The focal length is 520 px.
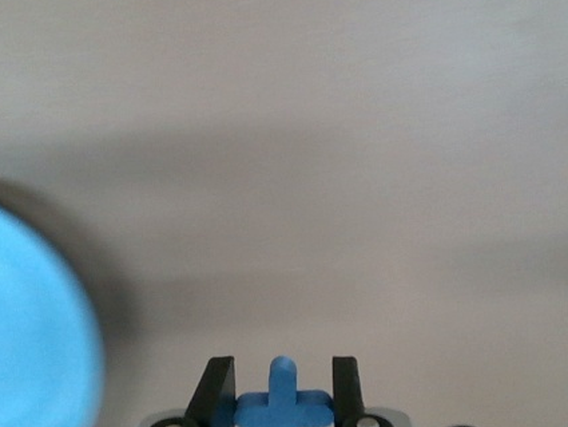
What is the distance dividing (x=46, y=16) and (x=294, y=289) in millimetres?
203

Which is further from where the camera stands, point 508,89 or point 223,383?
point 508,89

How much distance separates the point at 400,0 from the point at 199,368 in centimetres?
24.2

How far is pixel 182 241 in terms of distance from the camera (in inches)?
11.97

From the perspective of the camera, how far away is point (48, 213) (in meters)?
0.305

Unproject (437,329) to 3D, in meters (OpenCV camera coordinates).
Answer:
(0.092, 0.069, 0.306)

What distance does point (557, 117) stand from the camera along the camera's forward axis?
27.5cm

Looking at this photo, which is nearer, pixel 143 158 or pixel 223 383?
pixel 223 383

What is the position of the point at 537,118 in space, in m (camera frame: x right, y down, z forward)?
(0.141, -0.053, 0.276)

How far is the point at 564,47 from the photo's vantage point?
0.267 m

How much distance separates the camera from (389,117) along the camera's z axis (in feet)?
0.923

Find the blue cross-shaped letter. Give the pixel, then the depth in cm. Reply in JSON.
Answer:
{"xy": [282, 410], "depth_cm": 15.2}

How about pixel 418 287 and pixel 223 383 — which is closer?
pixel 223 383

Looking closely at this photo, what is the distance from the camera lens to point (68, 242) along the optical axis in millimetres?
308

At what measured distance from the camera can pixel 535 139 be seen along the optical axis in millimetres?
279

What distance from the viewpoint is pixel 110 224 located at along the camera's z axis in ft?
0.999

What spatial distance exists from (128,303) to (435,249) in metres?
0.183

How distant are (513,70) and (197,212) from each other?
0.193 m
